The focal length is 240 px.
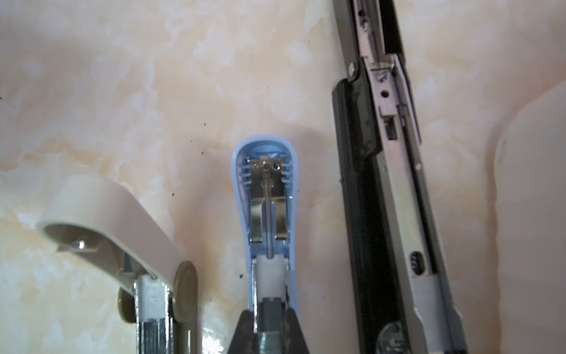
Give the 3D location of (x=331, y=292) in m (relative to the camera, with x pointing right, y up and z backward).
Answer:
(0.025, -0.056, -0.123)

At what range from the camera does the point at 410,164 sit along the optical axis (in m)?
0.108

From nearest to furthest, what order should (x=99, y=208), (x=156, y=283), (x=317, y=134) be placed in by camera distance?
(x=99, y=208)
(x=156, y=283)
(x=317, y=134)

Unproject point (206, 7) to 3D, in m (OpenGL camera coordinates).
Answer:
(-0.050, 0.103, -0.157)

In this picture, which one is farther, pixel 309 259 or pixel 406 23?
pixel 406 23

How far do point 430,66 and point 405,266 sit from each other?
0.371 ft

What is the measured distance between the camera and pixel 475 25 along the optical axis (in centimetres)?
15.4

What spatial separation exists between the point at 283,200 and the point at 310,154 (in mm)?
39

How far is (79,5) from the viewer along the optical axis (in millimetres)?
157

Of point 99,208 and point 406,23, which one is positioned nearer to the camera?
point 99,208

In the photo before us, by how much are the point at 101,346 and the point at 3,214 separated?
95 millimetres

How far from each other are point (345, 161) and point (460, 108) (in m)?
0.073

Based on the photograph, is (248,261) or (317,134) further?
(317,134)

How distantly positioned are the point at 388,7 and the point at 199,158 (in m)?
0.122

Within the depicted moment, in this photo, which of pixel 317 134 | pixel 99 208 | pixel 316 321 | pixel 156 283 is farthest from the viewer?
pixel 317 134

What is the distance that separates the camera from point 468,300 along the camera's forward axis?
0.401ft

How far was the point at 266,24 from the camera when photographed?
155 mm

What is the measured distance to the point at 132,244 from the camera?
0.073 m

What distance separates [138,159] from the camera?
0.446 ft

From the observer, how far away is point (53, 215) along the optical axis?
0.193ft

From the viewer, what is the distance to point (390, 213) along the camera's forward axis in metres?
0.104

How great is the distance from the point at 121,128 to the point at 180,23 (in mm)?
75

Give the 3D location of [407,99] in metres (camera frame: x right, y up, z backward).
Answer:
(0.056, 0.032, -0.113)
